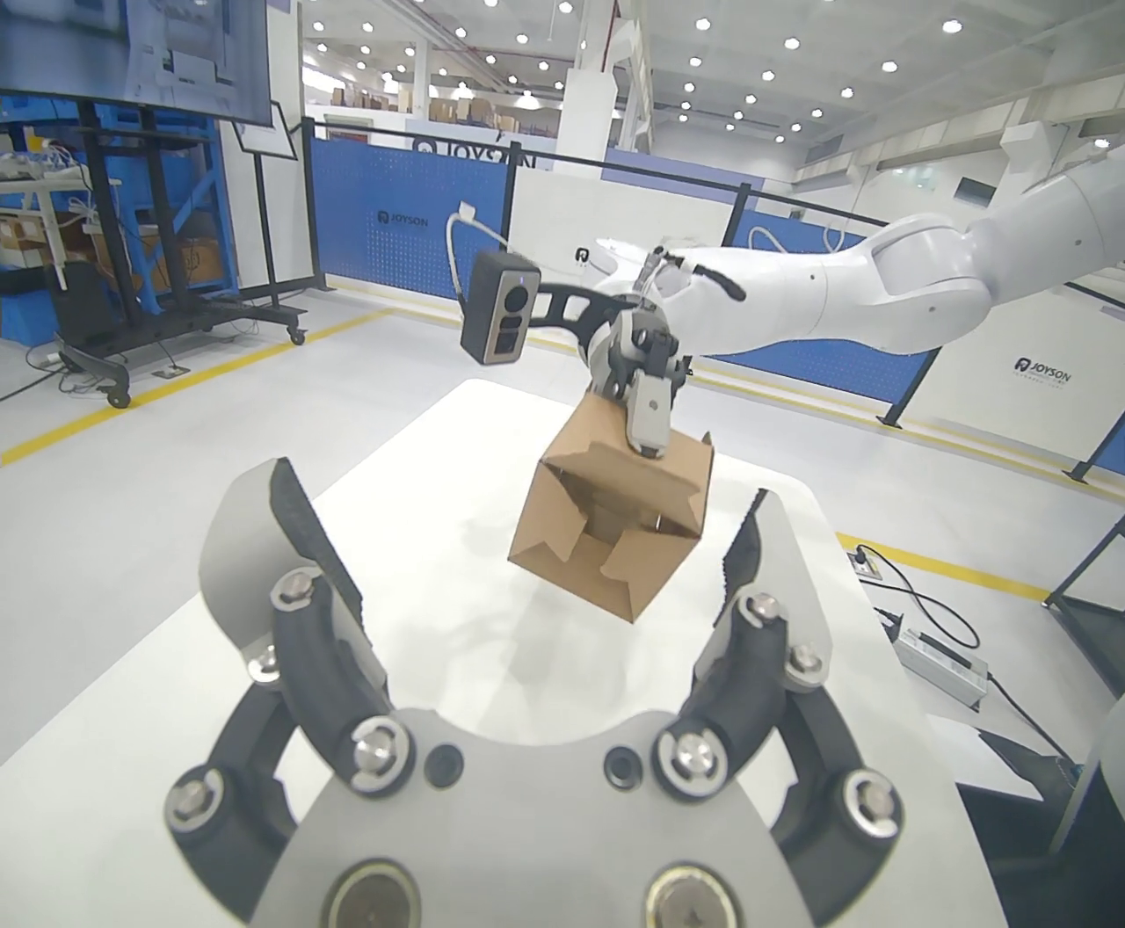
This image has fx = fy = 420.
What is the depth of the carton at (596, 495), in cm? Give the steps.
Physical size ≈ 8.0 cm
Opposite edges: (536, 465), (695, 545)
Size in pixels = sqrt((695 - 536)^2 + (545 - 465)^2) = 178 px
Distance = focal length * physical size / size in pixels = 420 * 8.0 / 178 = 18.9 cm
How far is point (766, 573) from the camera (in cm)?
9.1
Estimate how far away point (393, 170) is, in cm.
284.8
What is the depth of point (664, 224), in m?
2.624
